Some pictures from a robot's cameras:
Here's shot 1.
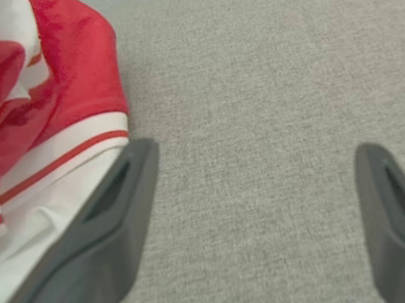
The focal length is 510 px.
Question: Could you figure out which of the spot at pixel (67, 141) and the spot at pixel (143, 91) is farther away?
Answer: the spot at pixel (143, 91)

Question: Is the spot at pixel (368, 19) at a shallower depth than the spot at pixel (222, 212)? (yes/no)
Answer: no

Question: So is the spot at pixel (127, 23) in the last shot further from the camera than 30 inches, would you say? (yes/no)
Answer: no

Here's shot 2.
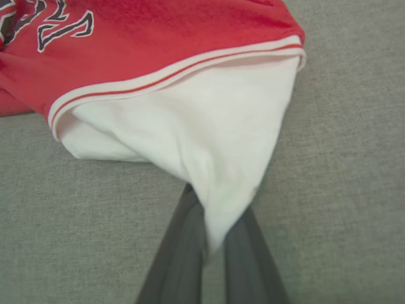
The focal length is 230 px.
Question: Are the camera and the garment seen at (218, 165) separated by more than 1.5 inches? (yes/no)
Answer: yes

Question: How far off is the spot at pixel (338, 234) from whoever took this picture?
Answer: Close to 4.0 inches.

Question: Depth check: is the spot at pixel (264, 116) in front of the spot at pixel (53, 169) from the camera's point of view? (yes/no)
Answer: yes

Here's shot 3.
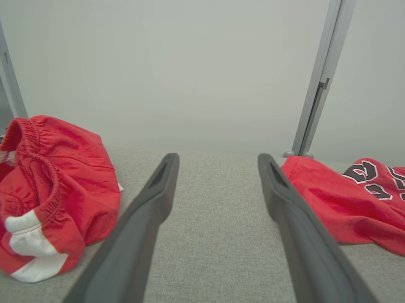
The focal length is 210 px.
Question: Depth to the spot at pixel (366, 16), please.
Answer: It's about 19.7 inches away.

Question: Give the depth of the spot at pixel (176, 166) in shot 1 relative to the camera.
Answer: The spot at pixel (176, 166) in shot 1 sits about 8.8 inches away.

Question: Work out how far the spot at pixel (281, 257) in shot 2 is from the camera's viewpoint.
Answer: That's 4.2 inches.

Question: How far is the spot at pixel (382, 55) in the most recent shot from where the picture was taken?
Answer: It's roughly 21.0 inches from the lens.

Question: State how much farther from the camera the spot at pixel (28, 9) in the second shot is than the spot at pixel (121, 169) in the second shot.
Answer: Just about 2.4 inches.

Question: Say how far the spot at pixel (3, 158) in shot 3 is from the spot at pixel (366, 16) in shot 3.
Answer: They're about 32.3 inches apart.

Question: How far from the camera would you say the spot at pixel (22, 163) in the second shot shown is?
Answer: About 6.7 inches.

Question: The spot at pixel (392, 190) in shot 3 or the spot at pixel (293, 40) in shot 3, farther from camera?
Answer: The spot at pixel (293, 40) in shot 3, I'd say.

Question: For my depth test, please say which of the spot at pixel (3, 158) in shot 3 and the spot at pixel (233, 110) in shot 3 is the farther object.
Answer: That's the spot at pixel (233, 110) in shot 3.

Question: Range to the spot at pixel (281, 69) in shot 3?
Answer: Looks like 23.6 inches.

